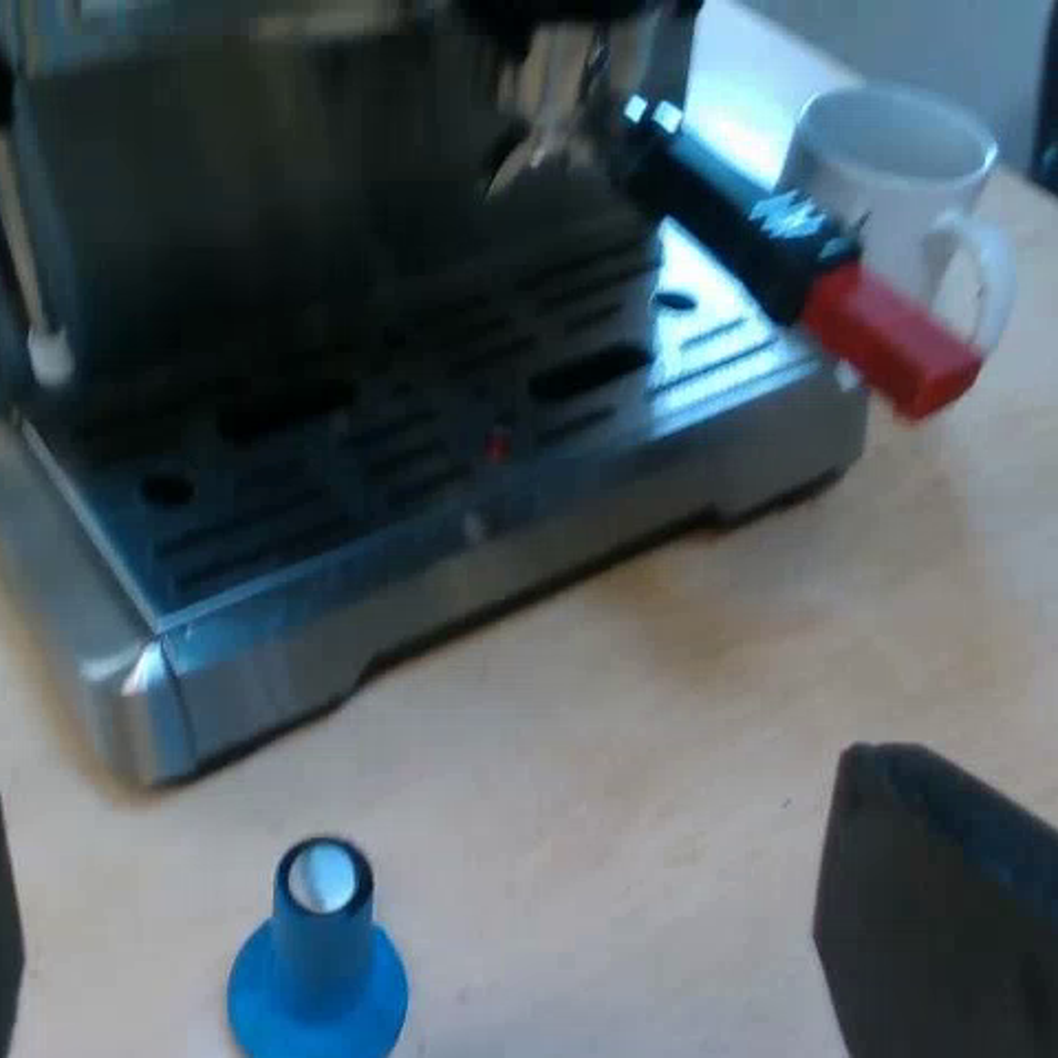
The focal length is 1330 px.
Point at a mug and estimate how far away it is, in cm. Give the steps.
Position in the image: (889, 155)
Endpoints: (808, 106), (1012, 260)
Size in pixels = sqrt((1012 - 808)^2 + (260 - 106)^2) = 256 px
Physical size ≈ 10.9 cm
Depth = focal length * physical size / size in pixels = 1330 * 10.9 / 256 = 56.6 cm
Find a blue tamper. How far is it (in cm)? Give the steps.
Position in the image: (316, 990)
Endpoints: (243, 947), (393, 947)
Size in pixels = 393 - 243 = 150 px
Physical size ≈ 4.2 cm
Depth = focal length * physical size / size in pixels = 1330 * 4.2 / 150 = 37.2 cm
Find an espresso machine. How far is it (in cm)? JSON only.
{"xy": [307, 329], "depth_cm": 50.5}
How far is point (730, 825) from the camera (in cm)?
43.3
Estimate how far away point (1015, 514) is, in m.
0.544
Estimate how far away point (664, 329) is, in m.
0.519
